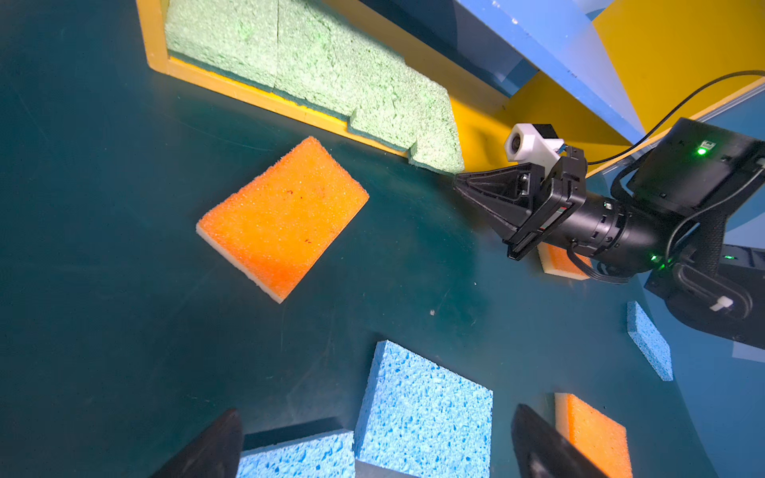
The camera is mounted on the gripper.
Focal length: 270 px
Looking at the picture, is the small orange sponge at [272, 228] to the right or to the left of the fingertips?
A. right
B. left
B. left
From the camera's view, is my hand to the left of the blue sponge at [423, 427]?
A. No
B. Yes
B. Yes
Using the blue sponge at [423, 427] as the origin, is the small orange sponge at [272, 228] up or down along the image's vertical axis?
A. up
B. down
A. up
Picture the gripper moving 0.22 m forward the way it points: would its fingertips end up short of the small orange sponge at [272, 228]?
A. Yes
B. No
B. No
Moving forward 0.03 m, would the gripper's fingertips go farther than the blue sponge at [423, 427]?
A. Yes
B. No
B. No
